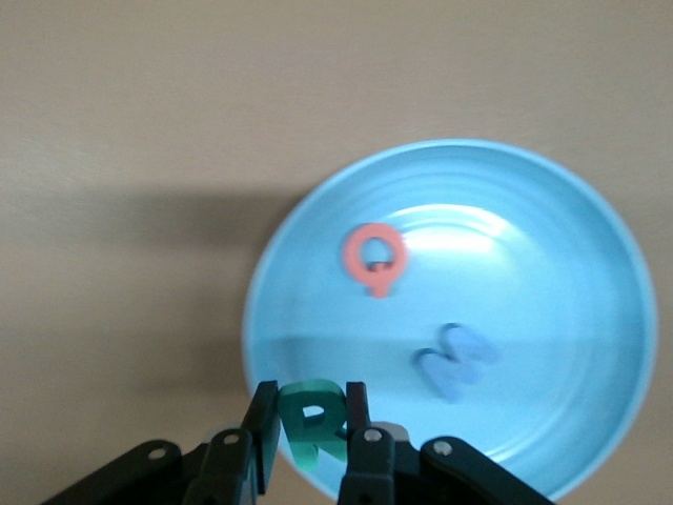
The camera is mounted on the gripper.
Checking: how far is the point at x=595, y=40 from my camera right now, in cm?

20.0 cm

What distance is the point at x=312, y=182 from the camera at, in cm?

21.1 cm

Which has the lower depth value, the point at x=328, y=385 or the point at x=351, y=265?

the point at x=328, y=385

